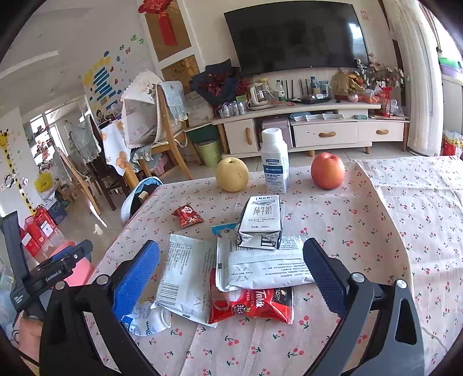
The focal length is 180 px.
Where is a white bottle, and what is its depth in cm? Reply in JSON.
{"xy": [274, 150], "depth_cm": 33.0}
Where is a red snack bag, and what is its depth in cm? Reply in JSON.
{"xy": [267, 303], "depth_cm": 17.2}
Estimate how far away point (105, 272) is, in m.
0.291
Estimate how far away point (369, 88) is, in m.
0.981
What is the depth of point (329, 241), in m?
0.243
